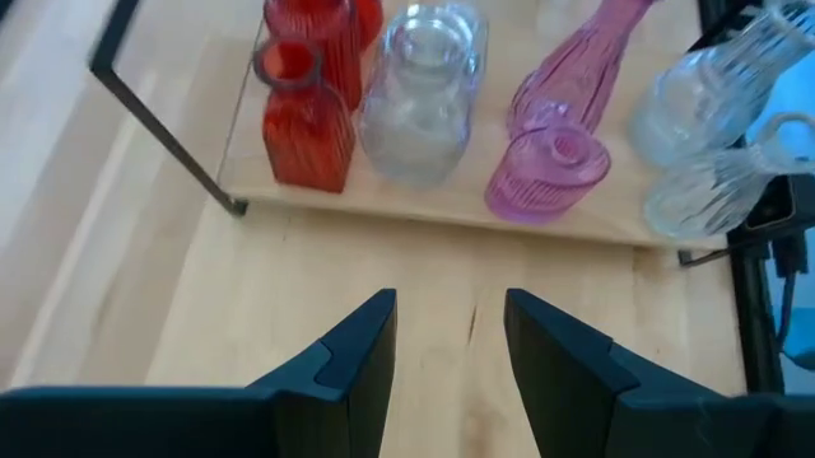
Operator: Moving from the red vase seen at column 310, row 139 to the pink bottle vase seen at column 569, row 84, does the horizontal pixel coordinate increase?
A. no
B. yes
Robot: B
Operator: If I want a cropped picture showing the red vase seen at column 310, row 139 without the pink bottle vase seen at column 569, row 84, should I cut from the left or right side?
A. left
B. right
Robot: B
